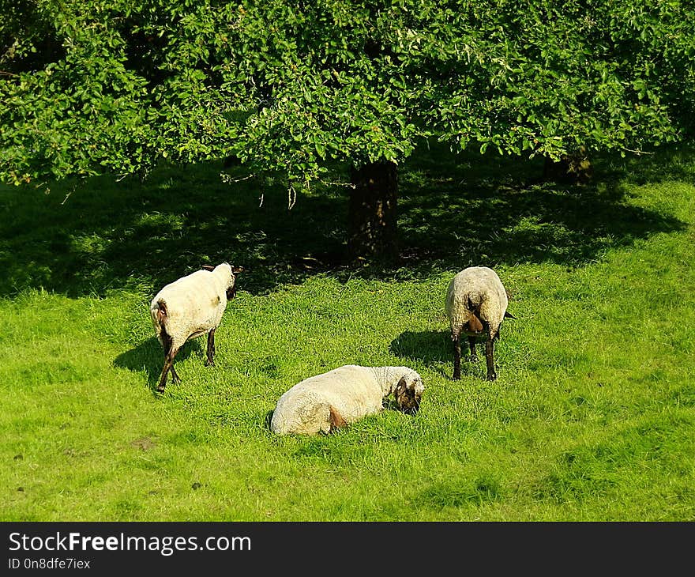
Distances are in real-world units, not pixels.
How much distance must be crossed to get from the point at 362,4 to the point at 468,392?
307 inches

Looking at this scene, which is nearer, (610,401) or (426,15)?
(610,401)

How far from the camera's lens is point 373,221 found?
18969 millimetres

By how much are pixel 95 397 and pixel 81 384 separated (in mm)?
739

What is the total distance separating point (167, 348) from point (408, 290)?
6121 millimetres

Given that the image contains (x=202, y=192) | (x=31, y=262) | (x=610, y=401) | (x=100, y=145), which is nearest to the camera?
(x=610, y=401)

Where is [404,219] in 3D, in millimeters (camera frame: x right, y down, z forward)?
(1565, -1889, 22359)

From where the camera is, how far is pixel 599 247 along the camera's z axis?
63.4ft

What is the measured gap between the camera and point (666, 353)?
1355cm

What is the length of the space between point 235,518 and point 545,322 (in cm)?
780

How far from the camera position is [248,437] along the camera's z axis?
11.4 m

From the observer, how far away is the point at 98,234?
72.0 feet

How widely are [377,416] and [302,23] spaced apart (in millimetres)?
8098

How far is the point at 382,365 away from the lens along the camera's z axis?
44.8ft

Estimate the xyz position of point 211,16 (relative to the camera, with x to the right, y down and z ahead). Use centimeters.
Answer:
(-259, -515, 1554)

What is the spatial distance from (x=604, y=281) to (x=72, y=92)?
11.4m

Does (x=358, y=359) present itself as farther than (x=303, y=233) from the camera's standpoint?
No

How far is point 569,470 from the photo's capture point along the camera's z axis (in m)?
10.2

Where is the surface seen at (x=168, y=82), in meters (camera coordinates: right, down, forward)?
(-3.39, -3.90, 15.50)

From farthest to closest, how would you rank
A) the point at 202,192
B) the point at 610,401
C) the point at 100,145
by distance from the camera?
1. the point at 202,192
2. the point at 100,145
3. the point at 610,401

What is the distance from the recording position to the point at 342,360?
13875mm

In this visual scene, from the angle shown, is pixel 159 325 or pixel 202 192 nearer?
pixel 159 325

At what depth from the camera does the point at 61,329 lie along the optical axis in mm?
16312
